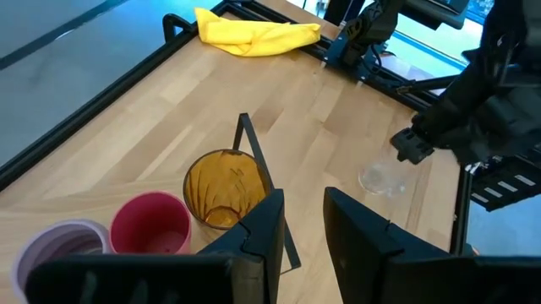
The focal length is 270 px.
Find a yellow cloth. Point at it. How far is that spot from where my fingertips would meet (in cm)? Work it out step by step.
Where the fingertips would meet: at (298, 202), depth ≈ 11.0 cm
Yellow cloth: at (247, 38), depth ≈ 66.7 cm
Forward = object depth - fingertip depth = 66.7 - 11.0 = 55.7 cm
Right of the fingertips ≈ -7.2 cm
Down from the fingertips ≈ -30.4 cm
Distance = sqrt(forward^2 + right^2 + down^2) = sqrt(55.7^2 + (-7.2)^2 + (-30.4)^2) = 63.9 cm
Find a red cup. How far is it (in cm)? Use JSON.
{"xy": [150, 226], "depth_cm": 33.4}
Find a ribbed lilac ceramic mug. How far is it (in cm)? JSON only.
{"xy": [76, 236], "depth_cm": 30.1}
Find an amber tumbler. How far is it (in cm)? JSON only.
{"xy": [226, 181], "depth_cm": 35.2}
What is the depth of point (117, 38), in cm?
179.3
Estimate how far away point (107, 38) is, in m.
1.775
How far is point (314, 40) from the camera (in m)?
0.726
